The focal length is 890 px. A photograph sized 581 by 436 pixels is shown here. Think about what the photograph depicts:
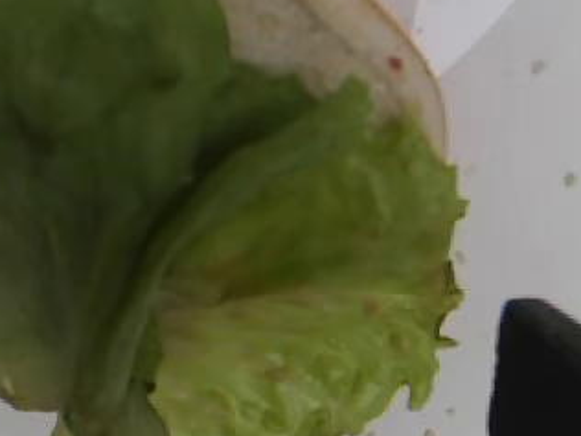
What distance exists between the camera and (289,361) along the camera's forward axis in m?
0.169

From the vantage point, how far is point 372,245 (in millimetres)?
152

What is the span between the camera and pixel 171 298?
0.150m

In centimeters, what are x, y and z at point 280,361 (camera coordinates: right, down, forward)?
(-0.2, 2.6, 16.8)

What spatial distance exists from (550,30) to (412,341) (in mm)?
60

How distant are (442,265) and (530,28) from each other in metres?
0.044

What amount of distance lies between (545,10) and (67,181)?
89 millimetres

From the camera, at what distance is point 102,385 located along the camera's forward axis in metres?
0.137

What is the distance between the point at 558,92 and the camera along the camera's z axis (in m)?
0.169

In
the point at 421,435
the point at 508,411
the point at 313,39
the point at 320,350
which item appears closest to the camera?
the point at 508,411

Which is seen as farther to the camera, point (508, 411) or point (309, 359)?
point (309, 359)

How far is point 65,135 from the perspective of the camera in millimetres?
123

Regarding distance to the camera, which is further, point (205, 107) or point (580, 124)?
point (580, 124)

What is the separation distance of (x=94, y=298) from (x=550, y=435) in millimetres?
63

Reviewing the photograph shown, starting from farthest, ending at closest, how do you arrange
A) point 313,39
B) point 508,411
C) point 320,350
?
1. point 320,350
2. point 313,39
3. point 508,411

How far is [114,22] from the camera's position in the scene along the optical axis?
0.120m

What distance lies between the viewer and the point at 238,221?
0.142 metres

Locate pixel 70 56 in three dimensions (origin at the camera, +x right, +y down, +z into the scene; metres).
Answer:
(-0.030, -0.022, 0.120)

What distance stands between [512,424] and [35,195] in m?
0.071

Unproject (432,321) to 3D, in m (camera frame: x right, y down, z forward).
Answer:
(0.025, 0.018, 0.169)

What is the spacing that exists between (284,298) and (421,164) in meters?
0.032

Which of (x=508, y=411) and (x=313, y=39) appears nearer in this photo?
(x=508, y=411)

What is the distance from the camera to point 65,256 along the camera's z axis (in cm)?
13.3
